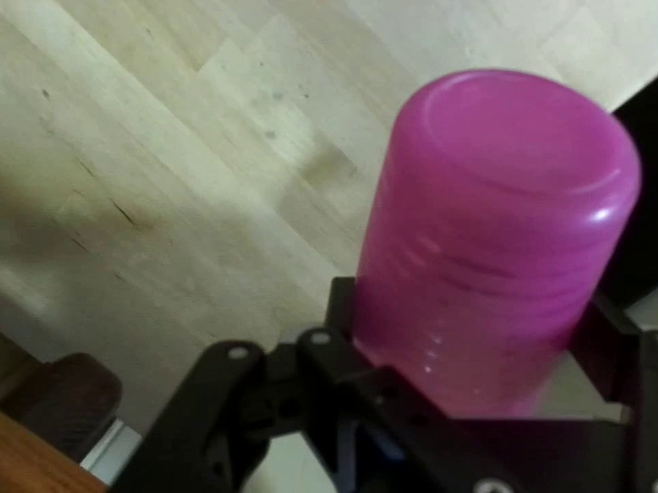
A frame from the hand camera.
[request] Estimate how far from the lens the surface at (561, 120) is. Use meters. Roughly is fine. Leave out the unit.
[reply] 0.13
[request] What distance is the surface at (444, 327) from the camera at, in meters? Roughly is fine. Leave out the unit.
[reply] 0.13
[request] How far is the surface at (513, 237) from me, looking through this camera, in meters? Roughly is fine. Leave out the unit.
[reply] 0.11
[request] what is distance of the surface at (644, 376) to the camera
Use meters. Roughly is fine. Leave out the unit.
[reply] 0.10
